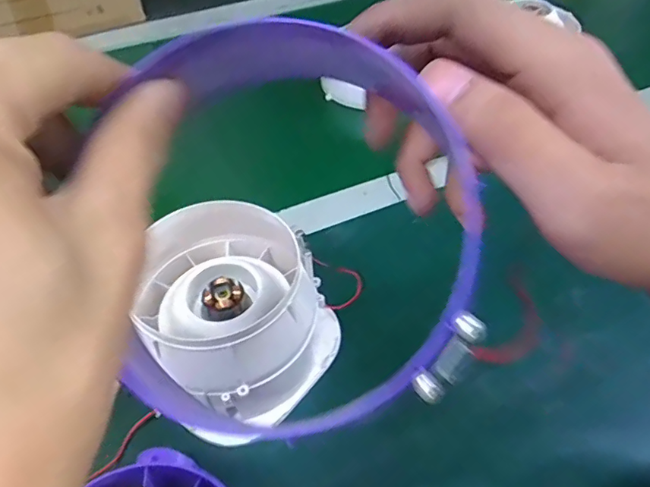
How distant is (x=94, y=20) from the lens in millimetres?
722

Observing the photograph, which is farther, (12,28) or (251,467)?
(12,28)

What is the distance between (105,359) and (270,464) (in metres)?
0.258

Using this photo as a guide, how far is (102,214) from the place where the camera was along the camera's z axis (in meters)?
0.123

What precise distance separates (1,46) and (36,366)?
0.215 feet

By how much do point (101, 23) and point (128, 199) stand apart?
719 mm

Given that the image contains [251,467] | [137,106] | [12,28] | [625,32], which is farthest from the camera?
[625,32]

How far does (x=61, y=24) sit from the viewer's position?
0.709 metres

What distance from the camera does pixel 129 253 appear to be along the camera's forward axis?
0.125 meters

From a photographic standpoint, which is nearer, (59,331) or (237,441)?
(59,331)

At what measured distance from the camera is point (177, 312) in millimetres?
345

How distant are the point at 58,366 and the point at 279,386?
290 mm

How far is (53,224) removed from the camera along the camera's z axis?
10.6cm

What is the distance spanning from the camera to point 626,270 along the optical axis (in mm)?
160

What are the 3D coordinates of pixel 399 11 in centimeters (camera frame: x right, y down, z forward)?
(2.4, -7.4, 16.4)

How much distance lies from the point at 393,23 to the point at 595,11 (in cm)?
144.1

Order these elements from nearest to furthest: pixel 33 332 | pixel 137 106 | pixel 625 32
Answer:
pixel 33 332 → pixel 137 106 → pixel 625 32

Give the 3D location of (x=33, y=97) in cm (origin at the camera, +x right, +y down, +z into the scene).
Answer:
(-6.2, -3.1, 10.9)

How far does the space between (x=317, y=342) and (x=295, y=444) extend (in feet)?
0.261

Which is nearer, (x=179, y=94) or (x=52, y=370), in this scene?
(x=52, y=370)

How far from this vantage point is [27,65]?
111mm

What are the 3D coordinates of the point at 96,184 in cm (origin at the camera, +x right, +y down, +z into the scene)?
(-5.6, -1.4, 12.6)

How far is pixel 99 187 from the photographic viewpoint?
0.126m
